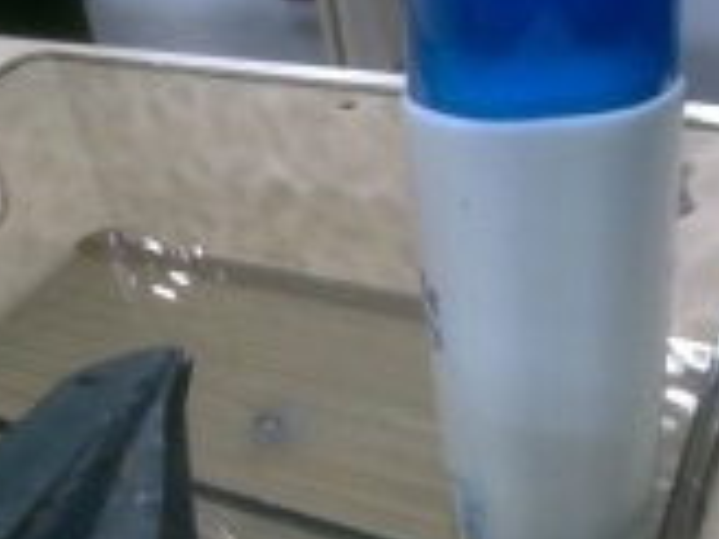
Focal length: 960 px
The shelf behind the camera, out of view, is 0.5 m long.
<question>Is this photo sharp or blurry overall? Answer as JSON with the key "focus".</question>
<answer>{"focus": "blurry"}</answer>
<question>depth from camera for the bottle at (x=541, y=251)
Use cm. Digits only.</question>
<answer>11.1</answer>
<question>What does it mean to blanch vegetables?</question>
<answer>Boil briefly, then chill quickly</answer>
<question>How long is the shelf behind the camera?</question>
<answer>The shelf behind the camera is 0.5 m long.</answer>
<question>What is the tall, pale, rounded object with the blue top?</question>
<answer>A bottle or canister</answer>
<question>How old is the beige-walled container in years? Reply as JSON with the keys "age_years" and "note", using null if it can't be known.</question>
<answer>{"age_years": null, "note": "The photo can't show how old the container is."}</answer>
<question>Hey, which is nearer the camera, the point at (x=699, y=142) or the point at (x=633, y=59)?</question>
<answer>point at (x=633, y=59)</answer>
